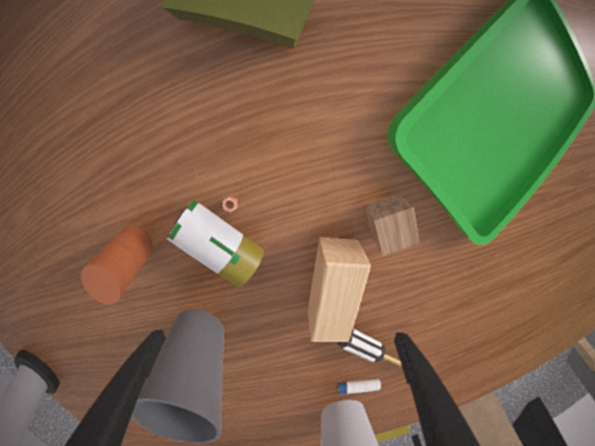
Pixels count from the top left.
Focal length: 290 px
To line up with the spot at [384, 147], the gripper must shift right.
To line up with the nut, the gripper must shift left.
To line up with the cylinder, the gripper must shift left.
